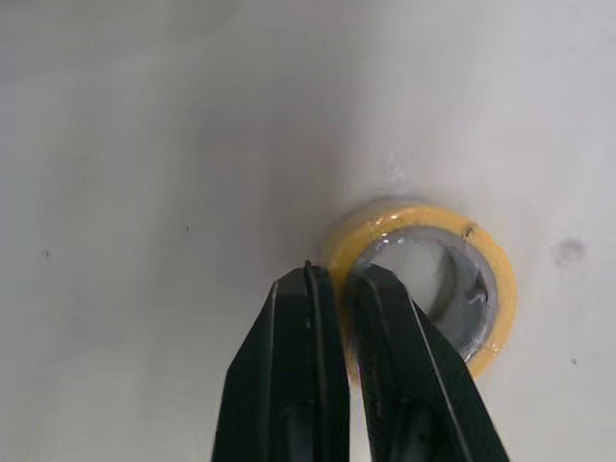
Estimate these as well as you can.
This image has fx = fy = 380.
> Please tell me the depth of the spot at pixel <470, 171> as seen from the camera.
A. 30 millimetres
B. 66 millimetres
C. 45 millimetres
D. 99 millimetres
D. 99 millimetres
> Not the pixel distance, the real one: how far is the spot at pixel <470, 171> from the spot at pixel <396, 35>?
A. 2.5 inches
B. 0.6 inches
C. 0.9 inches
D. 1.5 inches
D. 1.5 inches
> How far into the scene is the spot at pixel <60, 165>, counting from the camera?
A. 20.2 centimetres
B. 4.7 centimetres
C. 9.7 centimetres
C. 9.7 centimetres
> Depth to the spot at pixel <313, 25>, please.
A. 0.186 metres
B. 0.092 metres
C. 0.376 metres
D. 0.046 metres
B. 0.092 metres
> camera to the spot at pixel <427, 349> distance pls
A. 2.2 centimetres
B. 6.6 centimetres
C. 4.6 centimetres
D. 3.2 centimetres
B. 6.6 centimetres
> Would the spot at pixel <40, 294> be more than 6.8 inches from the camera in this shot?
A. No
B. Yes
A. No
